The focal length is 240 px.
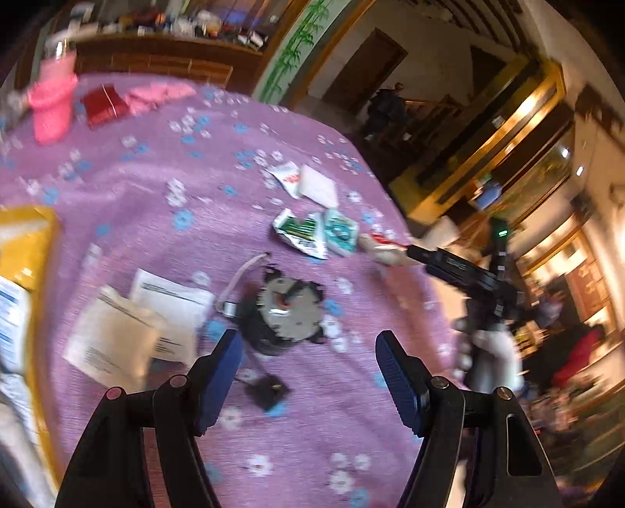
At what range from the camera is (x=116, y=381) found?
12.1 centimetres

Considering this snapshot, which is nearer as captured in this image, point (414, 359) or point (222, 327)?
point (414, 359)

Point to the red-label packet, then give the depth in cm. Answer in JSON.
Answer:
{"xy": [381, 250], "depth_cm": 35.9}

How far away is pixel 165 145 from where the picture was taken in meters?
0.281

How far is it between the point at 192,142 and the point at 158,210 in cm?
17.6

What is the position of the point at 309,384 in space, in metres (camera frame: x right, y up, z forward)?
(0.000, -0.111, 0.215)

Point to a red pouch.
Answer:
(104, 106)

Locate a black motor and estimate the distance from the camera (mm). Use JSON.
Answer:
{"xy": [283, 309], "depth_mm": 186}

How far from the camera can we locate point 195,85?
0.401 m

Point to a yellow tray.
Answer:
[27, 242]

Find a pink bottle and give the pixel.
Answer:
(53, 110)

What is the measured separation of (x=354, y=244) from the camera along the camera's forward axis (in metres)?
0.350

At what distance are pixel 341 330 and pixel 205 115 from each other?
1.486ft

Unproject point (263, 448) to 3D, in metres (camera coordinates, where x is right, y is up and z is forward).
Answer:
(-0.038, -0.150, 0.158)

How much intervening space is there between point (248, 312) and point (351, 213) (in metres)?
0.301

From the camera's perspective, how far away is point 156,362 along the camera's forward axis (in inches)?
6.09

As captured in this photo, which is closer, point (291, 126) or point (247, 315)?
point (247, 315)

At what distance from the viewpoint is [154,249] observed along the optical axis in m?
0.199

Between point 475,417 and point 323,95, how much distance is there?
4.991 metres

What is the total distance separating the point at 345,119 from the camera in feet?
12.354

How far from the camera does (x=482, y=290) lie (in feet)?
0.718

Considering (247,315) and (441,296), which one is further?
(441,296)
